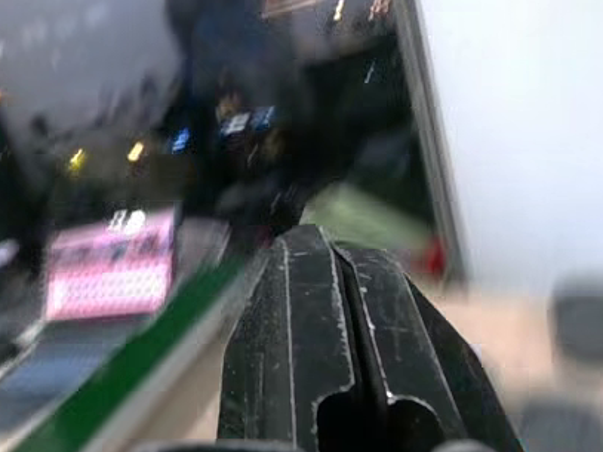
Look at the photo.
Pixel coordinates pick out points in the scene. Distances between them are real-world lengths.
[INFO] the spot at (x=445, y=89) to the spot at (x=600, y=403) straight line: 0.48 metres.
[INFO] more distant of the spot at (x=107, y=260) / the spot at (x=600, y=403): The spot at (x=107, y=260).
[INFO] farther from lens, the spot at (x=102, y=267) or the spot at (x=421, y=397): The spot at (x=102, y=267).
[INFO] the spot at (x=277, y=439) observed depth: 0.06 metres.
[INFO] Distance (the spot at (x=107, y=260), the spot at (x=421, y=397)): 1.04 metres.
